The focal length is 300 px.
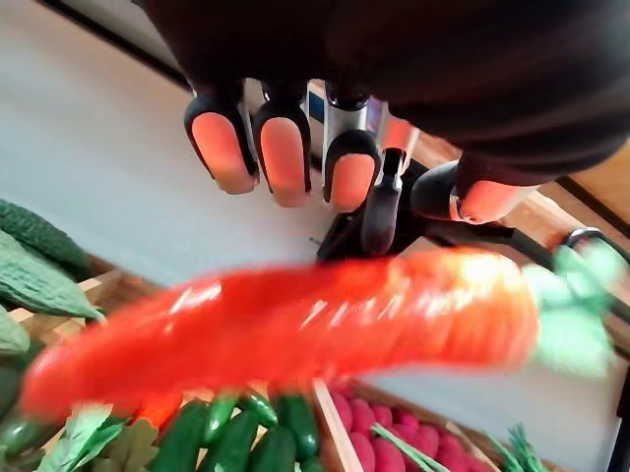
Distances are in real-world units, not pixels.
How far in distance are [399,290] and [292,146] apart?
0.061 m

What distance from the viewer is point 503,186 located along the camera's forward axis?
0.093 meters

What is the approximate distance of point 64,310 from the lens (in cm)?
29.9

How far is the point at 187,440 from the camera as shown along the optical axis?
26.3cm

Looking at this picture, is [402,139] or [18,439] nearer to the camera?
[402,139]

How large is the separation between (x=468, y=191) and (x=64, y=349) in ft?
0.512

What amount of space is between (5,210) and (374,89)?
593 millimetres

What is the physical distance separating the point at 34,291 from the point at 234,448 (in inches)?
9.75

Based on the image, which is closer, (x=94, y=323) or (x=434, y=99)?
(x=434, y=99)

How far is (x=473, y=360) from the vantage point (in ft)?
0.359

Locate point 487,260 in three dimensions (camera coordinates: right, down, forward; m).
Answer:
(0.065, 0.006, 0.118)

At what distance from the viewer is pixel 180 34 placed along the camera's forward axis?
0.065m

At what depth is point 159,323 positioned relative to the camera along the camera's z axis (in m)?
0.107

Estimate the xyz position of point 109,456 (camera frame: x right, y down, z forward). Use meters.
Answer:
(-0.135, 0.134, 0.187)

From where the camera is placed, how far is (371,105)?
111 millimetres

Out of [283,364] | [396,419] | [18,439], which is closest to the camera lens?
[283,364]

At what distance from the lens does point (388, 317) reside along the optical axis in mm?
102

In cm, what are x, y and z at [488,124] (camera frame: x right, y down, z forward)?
(3.3, -2.4, 6.0)

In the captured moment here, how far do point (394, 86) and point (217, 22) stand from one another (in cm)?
3.8

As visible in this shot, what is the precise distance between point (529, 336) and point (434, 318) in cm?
4.0

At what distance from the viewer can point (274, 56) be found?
0.067 m

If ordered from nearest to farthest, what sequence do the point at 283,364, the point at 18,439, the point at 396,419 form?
the point at 283,364 → the point at 18,439 → the point at 396,419
